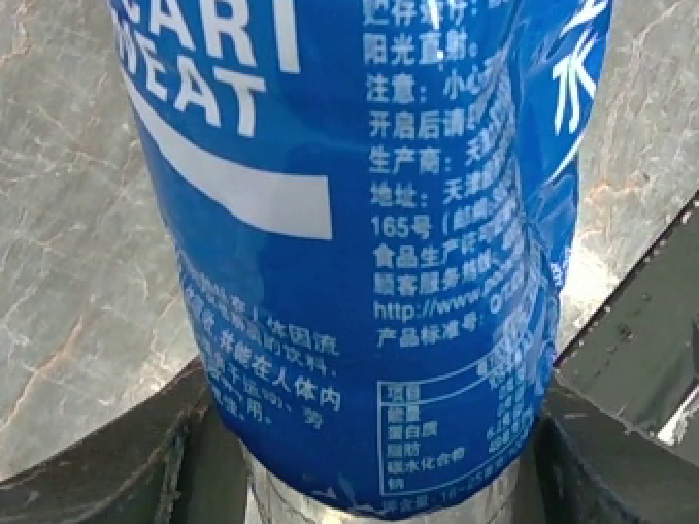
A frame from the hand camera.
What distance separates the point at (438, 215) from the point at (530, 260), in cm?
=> 2.0 cm.
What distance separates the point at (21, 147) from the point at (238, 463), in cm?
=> 30.3 cm.
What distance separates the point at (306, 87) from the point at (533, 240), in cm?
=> 3.5 cm.
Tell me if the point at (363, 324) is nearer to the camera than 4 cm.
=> No.
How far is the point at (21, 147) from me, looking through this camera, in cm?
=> 37.8 cm.
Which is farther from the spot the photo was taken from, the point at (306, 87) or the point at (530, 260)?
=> The point at (530, 260).
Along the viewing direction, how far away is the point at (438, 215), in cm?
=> 7.2 cm.
